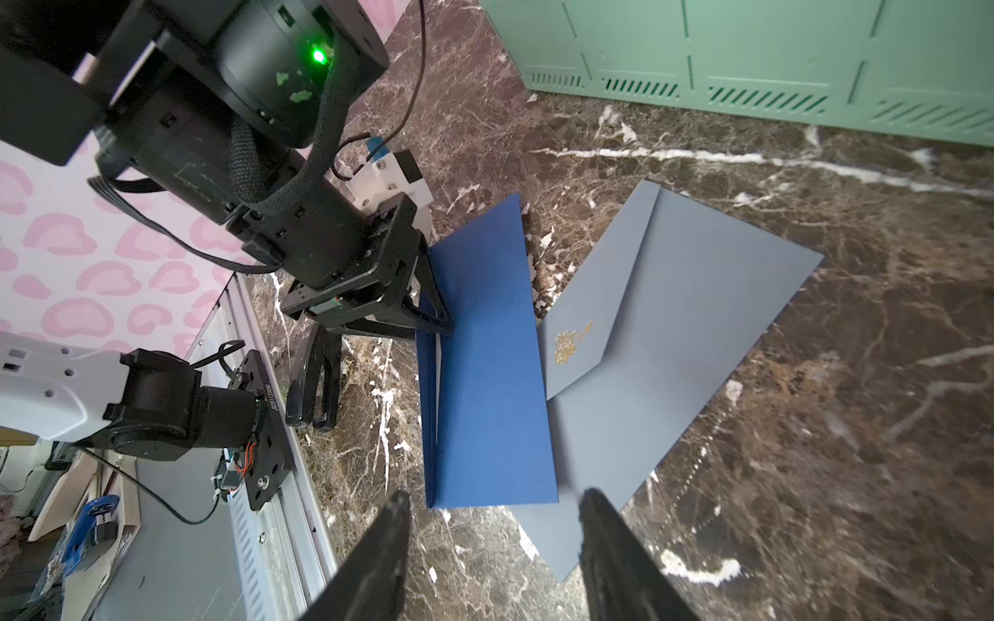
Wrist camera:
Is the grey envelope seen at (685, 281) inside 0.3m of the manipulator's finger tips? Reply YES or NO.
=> YES
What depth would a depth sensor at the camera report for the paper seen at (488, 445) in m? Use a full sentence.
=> The camera is separated from the paper seen at (488, 445) by 0.248m.
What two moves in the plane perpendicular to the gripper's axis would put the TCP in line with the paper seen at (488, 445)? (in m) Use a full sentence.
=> The alignment correction needed for the paper seen at (488, 445) in the gripper's own frame is 0.005m left and 0.102m down.
